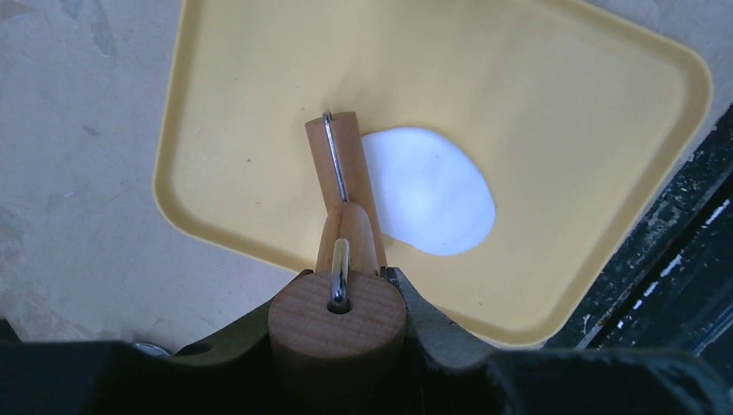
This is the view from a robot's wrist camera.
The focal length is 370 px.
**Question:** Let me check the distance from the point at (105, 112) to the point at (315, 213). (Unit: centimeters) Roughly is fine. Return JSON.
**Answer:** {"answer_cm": 15}

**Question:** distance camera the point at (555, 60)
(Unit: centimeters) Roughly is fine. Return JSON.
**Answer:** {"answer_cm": 22}

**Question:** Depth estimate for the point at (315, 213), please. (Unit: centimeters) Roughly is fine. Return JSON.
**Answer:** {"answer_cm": 26}

